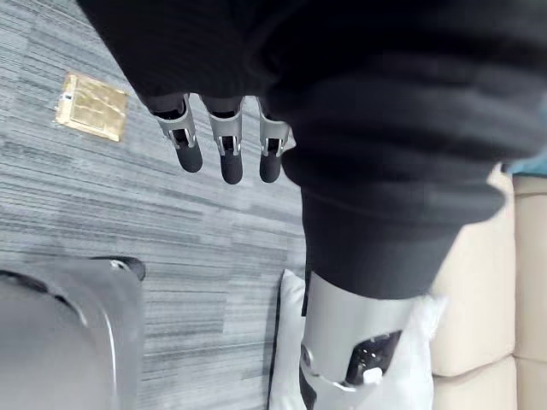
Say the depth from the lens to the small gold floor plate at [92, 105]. 0.505 meters.
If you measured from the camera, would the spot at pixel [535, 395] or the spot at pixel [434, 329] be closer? The spot at pixel [434, 329].
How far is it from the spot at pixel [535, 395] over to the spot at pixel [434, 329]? 0.587 meters.
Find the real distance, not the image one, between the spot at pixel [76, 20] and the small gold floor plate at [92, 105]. 0.165 meters.
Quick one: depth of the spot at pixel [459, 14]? 0.047 meters.
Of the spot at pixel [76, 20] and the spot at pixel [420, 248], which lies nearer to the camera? The spot at pixel [420, 248].
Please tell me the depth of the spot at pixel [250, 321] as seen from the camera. 0.688 meters.
